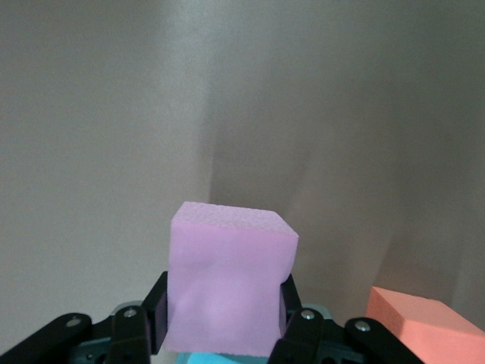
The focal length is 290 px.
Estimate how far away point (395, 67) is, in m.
0.240
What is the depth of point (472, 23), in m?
0.242
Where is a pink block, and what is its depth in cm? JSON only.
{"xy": [231, 258], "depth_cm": 13.1}
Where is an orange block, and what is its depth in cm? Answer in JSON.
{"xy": [436, 334], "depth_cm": 19.8}
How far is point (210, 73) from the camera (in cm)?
23.2
